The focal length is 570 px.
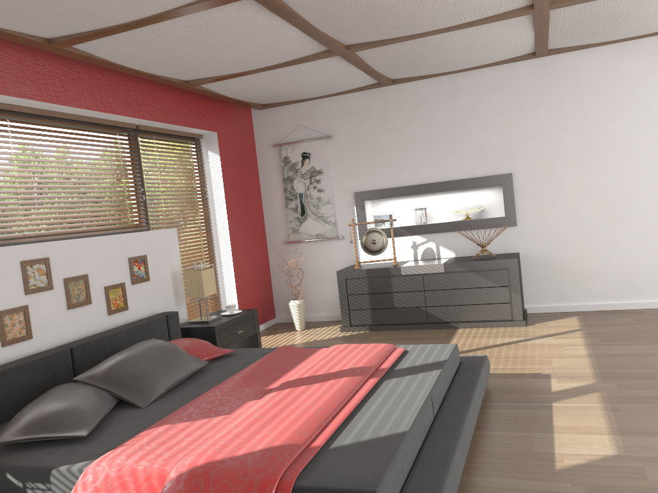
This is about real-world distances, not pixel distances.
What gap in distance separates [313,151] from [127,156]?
2122 mm

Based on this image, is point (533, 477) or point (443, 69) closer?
point (533, 477)

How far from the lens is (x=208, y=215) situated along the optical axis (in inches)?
225

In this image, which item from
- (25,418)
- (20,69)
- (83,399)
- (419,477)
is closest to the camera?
(419,477)

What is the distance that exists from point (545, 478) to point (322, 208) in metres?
4.18

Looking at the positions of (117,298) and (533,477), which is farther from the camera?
(117,298)

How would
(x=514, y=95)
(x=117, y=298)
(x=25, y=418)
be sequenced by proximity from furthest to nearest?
1. (x=514, y=95)
2. (x=117, y=298)
3. (x=25, y=418)

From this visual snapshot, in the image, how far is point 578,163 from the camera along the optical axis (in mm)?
5270

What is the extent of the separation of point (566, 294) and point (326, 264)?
2.44 meters

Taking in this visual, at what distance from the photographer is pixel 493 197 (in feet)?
19.0

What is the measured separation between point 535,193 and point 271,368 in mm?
3376

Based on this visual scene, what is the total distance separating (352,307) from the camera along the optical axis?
5.58m

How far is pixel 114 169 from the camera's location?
4486mm

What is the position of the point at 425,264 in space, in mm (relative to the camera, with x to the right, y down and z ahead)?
(898, 170, 5289)

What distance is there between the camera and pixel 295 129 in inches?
245

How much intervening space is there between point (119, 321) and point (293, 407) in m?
2.04

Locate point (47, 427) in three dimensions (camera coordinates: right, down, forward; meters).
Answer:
(-1.24, 0.80, 2.50)

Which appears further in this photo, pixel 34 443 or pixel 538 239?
pixel 538 239

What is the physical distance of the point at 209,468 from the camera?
1.98 metres

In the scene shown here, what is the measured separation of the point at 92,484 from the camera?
82.3 inches

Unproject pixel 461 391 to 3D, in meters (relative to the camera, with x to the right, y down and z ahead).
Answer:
(0.69, 0.76, 2.96)

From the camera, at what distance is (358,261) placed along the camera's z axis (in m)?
5.69

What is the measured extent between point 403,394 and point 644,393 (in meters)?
1.50
